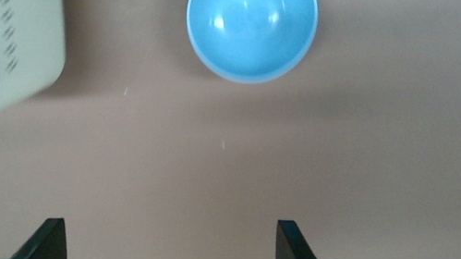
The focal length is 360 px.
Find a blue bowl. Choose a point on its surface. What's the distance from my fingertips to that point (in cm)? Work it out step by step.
Where the fingertips would meet: pixel (170, 241), depth: about 16.4 cm
Blue bowl: pixel (252, 4), depth: about 40.5 cm
Ahead = object depth - fingertip depth = 40.5 - 16.4 = 24.1 cm
Right of the fingertips: about 7.8 cm
Down from the fingertips: about -17.7 cm
Total distance = sqrt(ahead^2 + right^2 + down^2) = sqrt(24.1^2 + 7.8^2 + (-17.7)^2) = 30.9 cm
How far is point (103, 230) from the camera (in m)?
0.489
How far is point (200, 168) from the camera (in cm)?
46.6
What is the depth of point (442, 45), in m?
0.426
